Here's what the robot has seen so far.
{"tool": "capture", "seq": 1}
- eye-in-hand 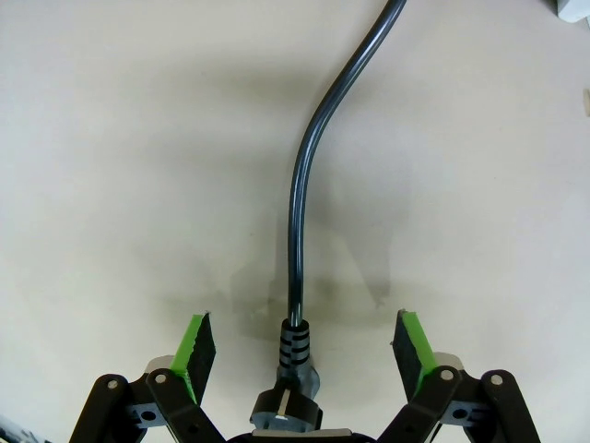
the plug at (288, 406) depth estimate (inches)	5.5
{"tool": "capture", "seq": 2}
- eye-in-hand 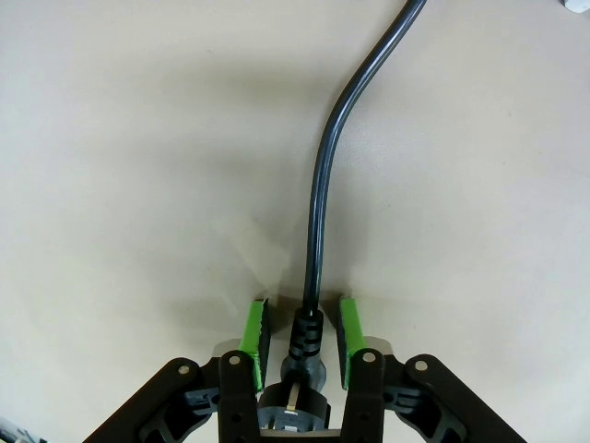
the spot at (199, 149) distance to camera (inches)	5.2
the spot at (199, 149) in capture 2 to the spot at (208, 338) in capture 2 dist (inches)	3.7
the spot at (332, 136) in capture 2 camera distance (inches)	4.9
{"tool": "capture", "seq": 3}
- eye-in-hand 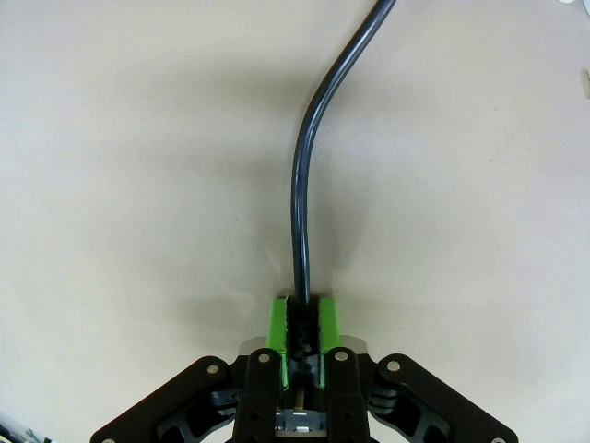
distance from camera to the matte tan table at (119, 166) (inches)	5.4
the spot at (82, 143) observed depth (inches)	5.3
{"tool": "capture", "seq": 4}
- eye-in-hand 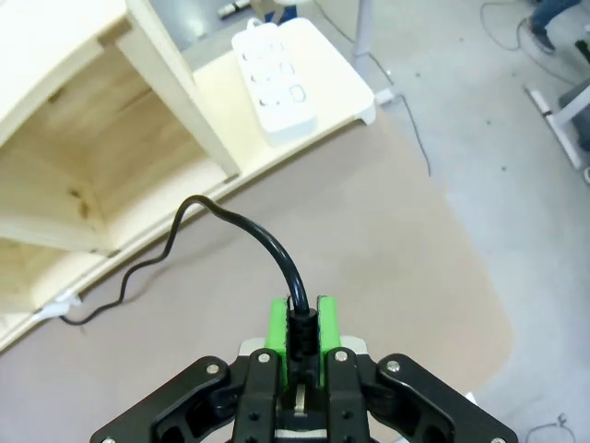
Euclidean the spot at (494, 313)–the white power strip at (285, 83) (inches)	16.8
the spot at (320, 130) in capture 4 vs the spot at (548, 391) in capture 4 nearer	spot at (320, 130) in capture 4
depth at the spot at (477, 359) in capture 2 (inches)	6.7
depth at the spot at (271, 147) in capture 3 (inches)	5.3
